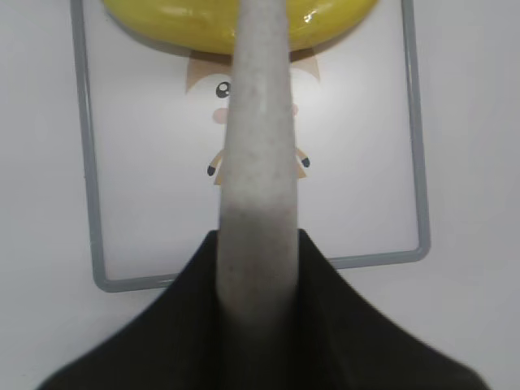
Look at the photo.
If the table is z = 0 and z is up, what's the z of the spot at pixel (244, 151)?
18.1 cm.

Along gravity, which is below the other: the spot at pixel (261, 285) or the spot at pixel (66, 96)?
The spot at pixel (66, 96).

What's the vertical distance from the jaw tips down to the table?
14.8 cm.

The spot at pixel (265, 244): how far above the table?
18.4 cm.

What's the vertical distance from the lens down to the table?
26.9 cm.

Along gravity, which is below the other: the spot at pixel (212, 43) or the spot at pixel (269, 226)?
The spot at pixel (212, 43).

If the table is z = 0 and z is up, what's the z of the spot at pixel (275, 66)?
17.6 cm.

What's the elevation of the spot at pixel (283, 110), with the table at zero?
17.7 cm.

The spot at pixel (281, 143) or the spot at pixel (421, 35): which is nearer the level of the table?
The spot at pixel (421, 35).

